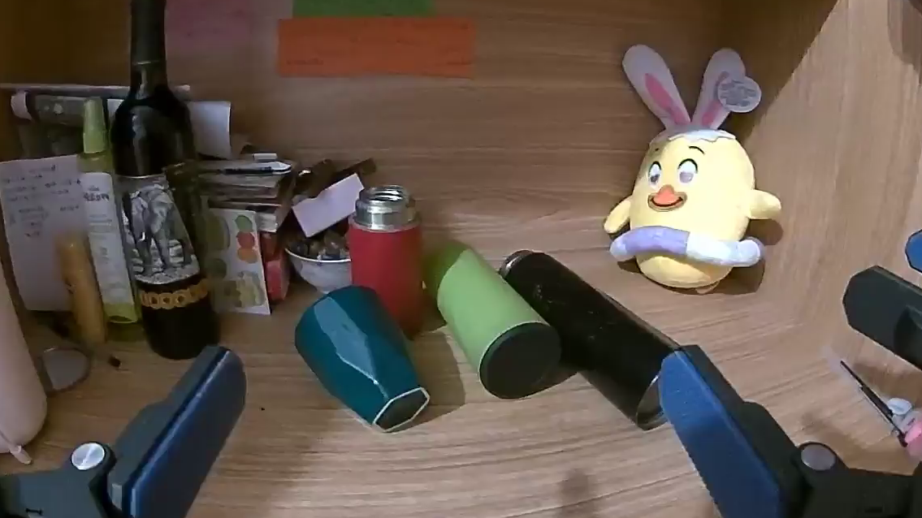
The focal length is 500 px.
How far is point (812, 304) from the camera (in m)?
0.417
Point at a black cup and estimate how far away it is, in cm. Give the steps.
Location: (588, 333)
Opposite edges: (564, 363), (616, 301)
Apparent size = √((616 - 564)² + (363 - 301)²) = 81 px
Real size ≈ 6.2 cm
Distance = focal length × real size / apparent size = 500 × 6.2 / 81 = 38.3 cm
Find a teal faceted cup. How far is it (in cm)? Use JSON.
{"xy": [362, 356], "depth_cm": 31.2}
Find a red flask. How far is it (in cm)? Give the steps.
Location: (385, 256)
Opposite edges: (351, 263), (421, 258)
Apparent size = √((421 - 351)² + (263 - 258)²) = 70 px
Real size ≈ 5.8 cm
Distance = focal length × real size / apparent size = 500 × 5.8 / 70 = 41.4 cm
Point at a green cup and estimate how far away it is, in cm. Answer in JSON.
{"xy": [492, 323], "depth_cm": 35.1}
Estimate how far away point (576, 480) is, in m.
0.277
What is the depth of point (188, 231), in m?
0.351
